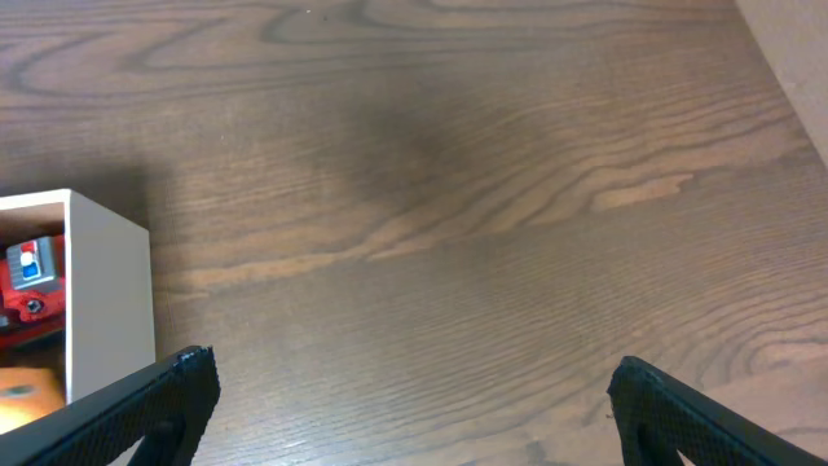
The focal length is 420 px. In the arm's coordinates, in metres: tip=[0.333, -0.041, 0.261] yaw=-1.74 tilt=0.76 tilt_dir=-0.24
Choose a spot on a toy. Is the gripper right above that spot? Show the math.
Toy: at (32, 276)
Going straight down, the gripper lands at: (388, 377)
Offset right in the picture ≈ -0.235 m
Offset up in the picture ≈ 0.060 m
Picture right, in the arm's axes = (cos(yaw), sin(yaw)) = (cos(-1.74), sin(-1.74)) = (-0.168, -0.986)
Picture up, in the arm's axes = (-sin(yaw), cos(yaw)) = (0.986, -0.168)
Move = offset right × picture right + offset up × picture up = -0.235 × (-0.168, -0.986) + 0.060 × (0.986, -0.168) = (0.099, 0.222) m
New position = tip + move = (0.333, -0.041) + (0.099, 0.222) = (0.432, 0.181) m
Distance to move = √(0.099² + 0.222²) = 0.243 m
Lined up (within 0.02 m)? 0.243 ≥ 0.02, so no
